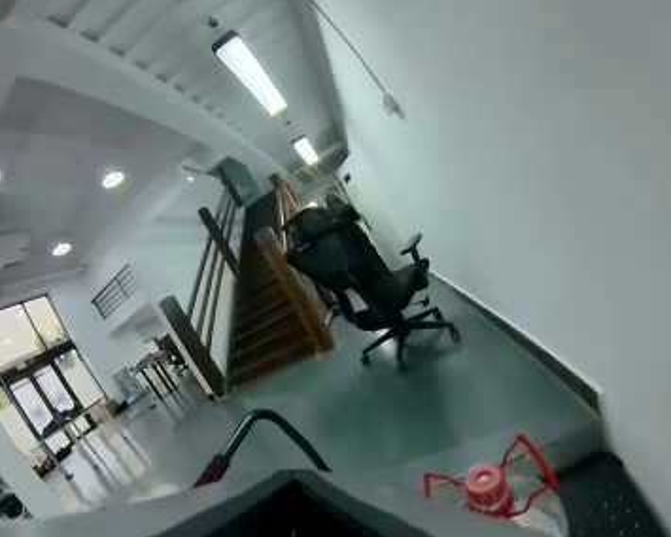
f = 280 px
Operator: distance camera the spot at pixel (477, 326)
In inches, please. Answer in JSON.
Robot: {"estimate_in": 64.4}
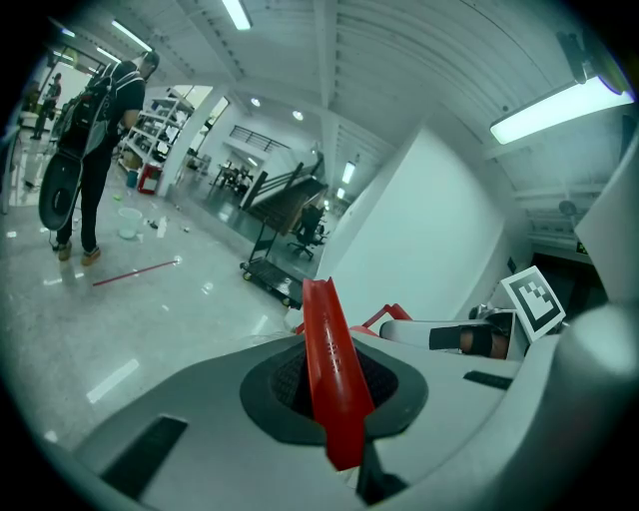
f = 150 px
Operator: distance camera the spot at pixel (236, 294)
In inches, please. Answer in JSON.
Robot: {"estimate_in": 57.2}
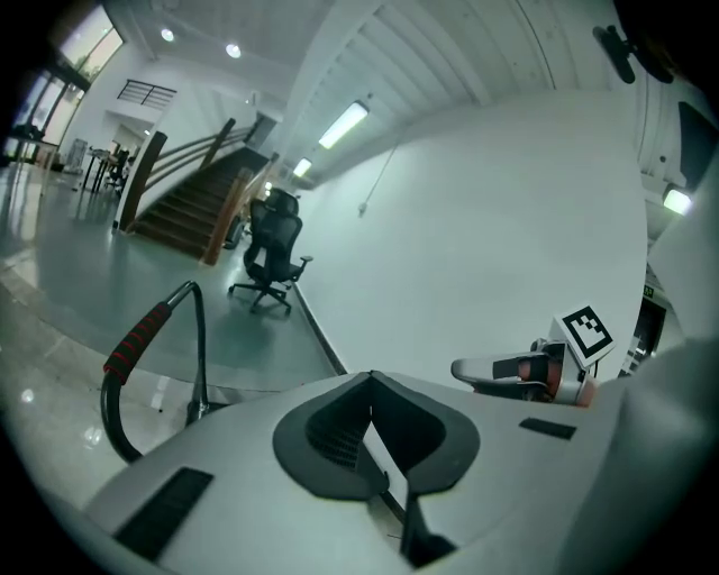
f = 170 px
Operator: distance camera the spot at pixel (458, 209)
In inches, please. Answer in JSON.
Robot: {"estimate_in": 31.6}
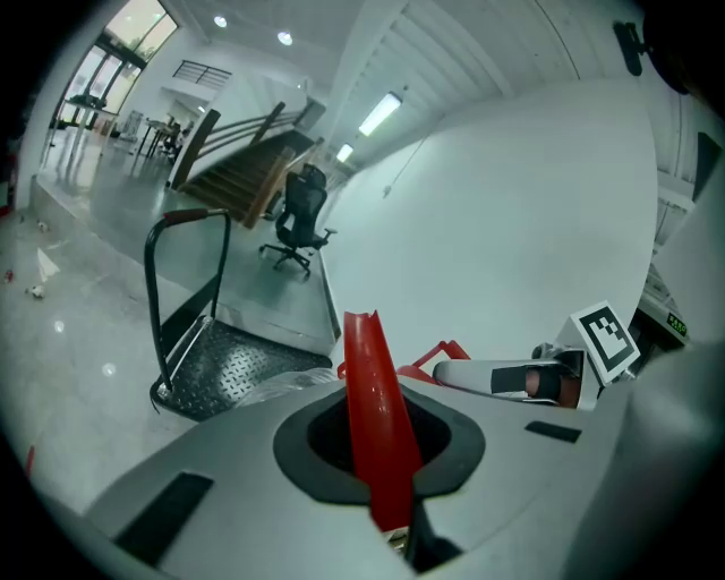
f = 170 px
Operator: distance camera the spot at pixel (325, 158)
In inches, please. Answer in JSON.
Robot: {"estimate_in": 178.3}
